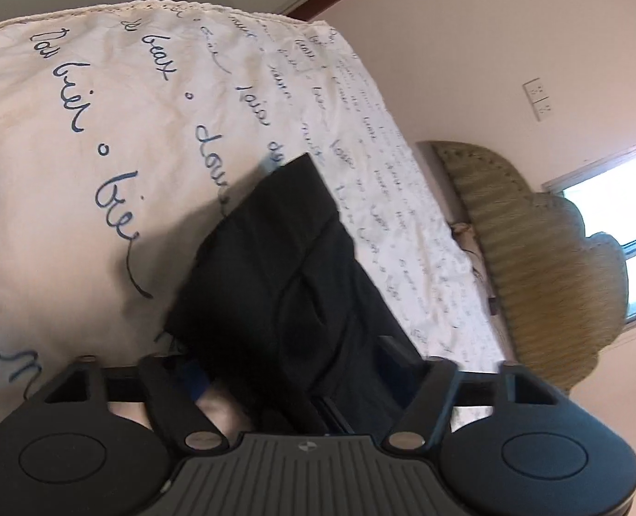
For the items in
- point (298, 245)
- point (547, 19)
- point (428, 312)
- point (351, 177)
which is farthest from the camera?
point (547, 19)

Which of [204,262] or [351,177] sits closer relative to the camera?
[204,262]

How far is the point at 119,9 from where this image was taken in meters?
0.15

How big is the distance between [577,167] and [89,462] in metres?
1.75

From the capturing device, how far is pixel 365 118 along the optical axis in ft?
1.50

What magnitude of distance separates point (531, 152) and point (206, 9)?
57.57 inches

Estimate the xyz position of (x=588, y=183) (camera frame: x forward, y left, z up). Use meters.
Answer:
(1.235, -1.293, 0.355)

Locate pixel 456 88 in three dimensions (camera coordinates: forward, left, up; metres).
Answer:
(1.222, -0.578, 0.703)

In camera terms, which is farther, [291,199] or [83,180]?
[291,199]

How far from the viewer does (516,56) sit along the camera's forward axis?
3.484 feet

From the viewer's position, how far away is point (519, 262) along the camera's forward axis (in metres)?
1.47

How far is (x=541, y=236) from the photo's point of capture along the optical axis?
1.36 m

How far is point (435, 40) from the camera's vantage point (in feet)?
3.77

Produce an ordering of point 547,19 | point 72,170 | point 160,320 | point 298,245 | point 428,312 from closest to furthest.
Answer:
1. point 72,170
2. point 160,320
3. point 298,245
4. point 428,312
5. point 547,19

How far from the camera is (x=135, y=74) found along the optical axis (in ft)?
0.47

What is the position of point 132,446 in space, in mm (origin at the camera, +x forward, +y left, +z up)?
(52, 36, -37)

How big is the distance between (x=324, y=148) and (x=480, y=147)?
1240 millimetres

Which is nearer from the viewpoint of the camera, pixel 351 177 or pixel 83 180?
pixel 83 180

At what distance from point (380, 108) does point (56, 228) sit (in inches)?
22.31

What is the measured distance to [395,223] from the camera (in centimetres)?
41.4

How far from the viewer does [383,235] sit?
371mm

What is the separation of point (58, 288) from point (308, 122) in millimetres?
262

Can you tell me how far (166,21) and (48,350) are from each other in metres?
0.22
